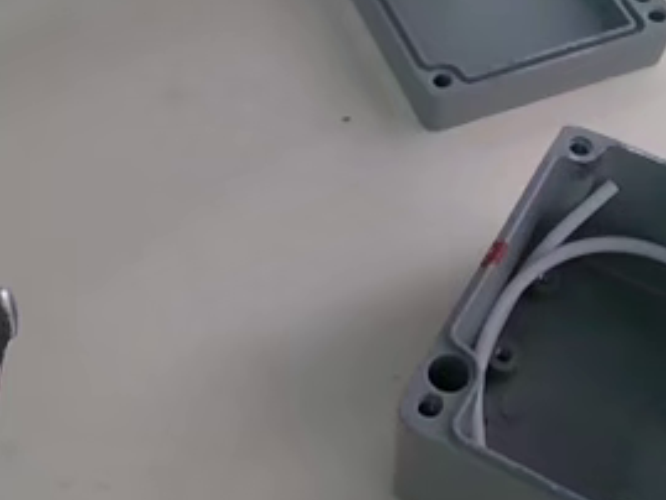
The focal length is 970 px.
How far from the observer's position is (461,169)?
25.3 centimetres

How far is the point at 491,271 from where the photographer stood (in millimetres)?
180

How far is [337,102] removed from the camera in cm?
26.5

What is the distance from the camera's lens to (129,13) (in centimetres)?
28.4

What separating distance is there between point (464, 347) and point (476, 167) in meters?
0.090

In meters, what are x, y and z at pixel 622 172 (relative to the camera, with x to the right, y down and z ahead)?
(0.056, -0.015, 0.190)

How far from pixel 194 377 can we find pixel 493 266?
0.077 m

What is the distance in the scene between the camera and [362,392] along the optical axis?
0.217 m

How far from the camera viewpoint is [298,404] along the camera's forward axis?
215mm

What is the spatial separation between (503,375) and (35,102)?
0.150m

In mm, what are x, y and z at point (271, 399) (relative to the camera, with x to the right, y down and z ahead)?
(-14, 34, 216)

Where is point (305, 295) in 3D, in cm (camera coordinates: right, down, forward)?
(-0.7, 1.1, 23.1)

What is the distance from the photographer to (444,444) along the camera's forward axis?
165 mm

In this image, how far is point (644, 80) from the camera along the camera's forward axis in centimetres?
26.8

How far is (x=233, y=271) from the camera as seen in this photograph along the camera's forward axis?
0.772 feet
